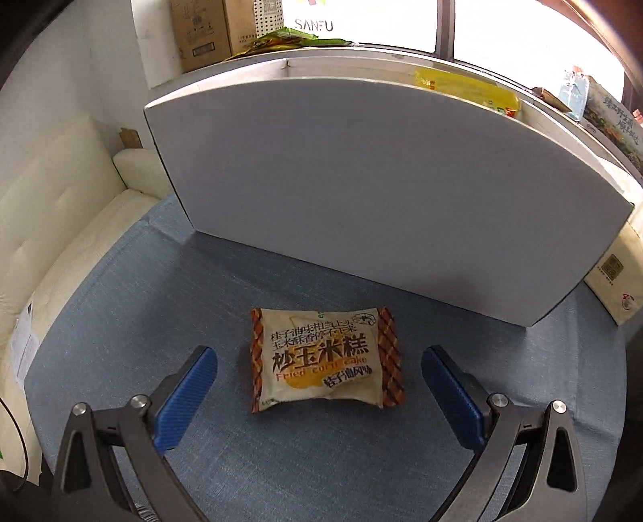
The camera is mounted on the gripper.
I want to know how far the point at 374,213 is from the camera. 115 mm
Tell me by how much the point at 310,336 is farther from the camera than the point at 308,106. 38 mm
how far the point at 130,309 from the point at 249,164 146 mm
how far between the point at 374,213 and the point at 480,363 108 mm
